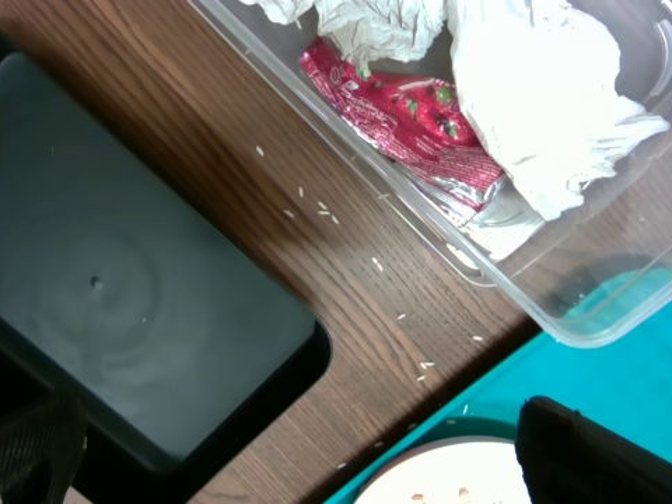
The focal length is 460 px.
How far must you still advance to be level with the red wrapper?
6.8 inches
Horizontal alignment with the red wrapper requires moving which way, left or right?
right
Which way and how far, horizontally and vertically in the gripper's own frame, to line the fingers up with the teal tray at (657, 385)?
right by 9.1 inches / down by 5.2 inches
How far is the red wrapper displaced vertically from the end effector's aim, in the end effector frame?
up by 1.3 inches
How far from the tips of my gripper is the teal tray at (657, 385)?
12.1 inches
